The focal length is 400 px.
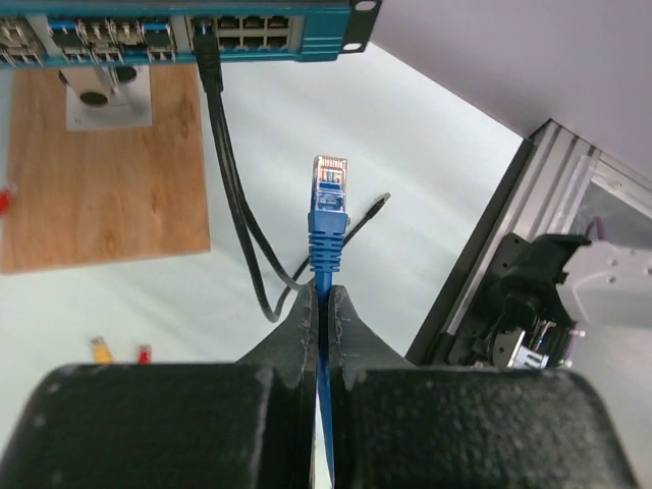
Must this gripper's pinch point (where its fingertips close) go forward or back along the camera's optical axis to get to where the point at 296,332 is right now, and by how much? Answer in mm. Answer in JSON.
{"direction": "back", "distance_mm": 52}

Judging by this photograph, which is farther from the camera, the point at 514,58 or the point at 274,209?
the point at 514,58

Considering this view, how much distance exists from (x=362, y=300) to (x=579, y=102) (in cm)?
42.7

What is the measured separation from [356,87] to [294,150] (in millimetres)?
141

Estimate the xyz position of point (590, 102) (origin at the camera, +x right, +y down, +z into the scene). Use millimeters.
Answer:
(369, -205, 557)

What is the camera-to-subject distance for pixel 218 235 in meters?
0.480

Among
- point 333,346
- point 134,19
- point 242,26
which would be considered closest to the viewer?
point 333,346

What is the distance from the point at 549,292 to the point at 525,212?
8.43 inches

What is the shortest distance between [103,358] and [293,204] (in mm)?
273

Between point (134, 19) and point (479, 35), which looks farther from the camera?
point (479, 35)

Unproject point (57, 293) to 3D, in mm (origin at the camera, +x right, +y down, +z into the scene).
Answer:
(-300, 51, 434)

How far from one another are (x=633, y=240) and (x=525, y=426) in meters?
0.678

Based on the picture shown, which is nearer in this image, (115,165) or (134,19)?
(134,19)

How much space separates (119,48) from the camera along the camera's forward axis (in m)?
0.215

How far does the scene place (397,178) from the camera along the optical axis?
540 millimetres

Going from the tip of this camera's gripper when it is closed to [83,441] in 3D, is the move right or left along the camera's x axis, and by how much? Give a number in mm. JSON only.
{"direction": "left", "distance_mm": 18}

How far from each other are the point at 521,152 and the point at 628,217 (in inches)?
7.06

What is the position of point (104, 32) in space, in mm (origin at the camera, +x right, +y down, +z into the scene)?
(-116, -111, 204)

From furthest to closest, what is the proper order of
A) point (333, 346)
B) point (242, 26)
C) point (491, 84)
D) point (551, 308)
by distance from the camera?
1. point (491, 84)
2. point (551, 308)
3. point (242, 26)
4. point (333, 346)

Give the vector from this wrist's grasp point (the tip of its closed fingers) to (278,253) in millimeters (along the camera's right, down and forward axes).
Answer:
(-60, -11, 336)

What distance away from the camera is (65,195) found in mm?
458

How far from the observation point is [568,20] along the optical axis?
1.621ft

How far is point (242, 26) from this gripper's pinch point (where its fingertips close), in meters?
0.169

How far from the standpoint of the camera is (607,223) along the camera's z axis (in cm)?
56.6

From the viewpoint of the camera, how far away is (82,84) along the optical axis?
16.47 inches

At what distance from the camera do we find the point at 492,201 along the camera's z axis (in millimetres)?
558

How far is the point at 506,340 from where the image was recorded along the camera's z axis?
484 mm
